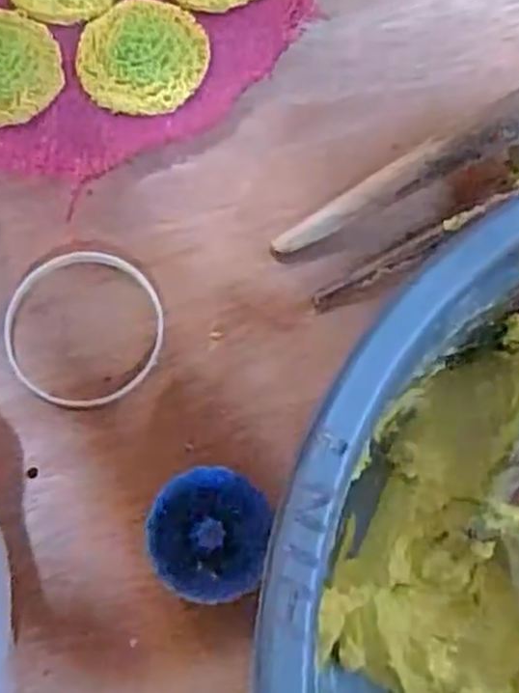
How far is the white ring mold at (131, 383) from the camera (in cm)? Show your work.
Edges: (2, 330), (164, 330)
Physical span ≈ 9.3 cm
Span in the image = 164 − 2 = 162 px
Focal length ≈ 750 px
Distance = focal length × physical span ÷ span in the image = 750 × 9.3 ÷ 162 = 43.1 cm
